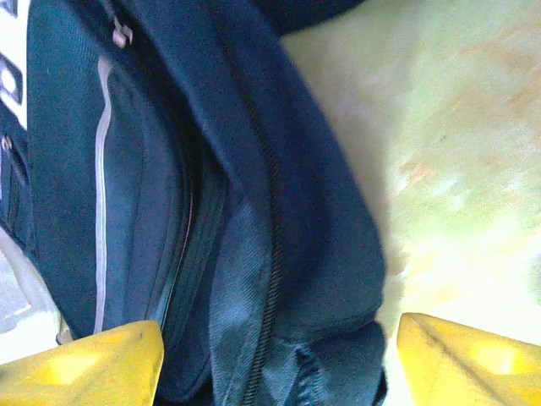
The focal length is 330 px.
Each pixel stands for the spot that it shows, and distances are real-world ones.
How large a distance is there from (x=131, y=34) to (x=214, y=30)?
4.2cm

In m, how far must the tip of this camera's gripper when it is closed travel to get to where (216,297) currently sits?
0.025

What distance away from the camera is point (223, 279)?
105 mm

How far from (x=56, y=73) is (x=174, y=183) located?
0.351 feet

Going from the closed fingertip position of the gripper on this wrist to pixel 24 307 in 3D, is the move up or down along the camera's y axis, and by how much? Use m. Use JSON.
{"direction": "down", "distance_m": 0.098}

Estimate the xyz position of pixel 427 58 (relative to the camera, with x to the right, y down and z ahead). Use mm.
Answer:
(57, -53, 121)

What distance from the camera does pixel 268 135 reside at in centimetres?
10.7

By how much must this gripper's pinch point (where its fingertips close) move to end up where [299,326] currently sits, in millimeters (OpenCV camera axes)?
(7, 3, 12)

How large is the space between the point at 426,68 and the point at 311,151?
2.11 inches

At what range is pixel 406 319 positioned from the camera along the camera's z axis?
8.7 cm

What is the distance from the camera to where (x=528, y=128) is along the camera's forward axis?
10.9 cm

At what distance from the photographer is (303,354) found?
10.6 cm

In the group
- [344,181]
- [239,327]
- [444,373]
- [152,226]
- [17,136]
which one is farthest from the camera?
[17,136]

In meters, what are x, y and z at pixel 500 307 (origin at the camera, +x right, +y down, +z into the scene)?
(0.091, 0.041, 0.129)

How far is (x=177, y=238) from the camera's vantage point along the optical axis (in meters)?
0.141

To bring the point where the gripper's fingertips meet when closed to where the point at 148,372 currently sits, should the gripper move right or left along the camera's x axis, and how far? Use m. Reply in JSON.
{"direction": "left", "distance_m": 0.034}

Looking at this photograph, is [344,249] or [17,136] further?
[17,136]

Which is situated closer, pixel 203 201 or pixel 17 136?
pixel 203 201

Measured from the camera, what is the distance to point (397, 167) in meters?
0.138

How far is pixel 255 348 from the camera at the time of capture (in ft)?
0.333

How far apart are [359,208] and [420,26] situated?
0.070 metres

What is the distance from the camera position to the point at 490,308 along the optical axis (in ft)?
0.432

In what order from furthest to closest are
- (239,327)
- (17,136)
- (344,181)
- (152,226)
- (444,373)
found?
(17,136), (152,226), (344,181), (239,327), (444,373)

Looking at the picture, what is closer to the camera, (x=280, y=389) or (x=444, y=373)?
(x=444, y=373)

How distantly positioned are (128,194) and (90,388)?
0.109 metres

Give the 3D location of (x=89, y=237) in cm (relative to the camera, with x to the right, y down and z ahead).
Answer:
(-11.4, 2.1, 20.2)

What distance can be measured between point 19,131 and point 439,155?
27.7cm
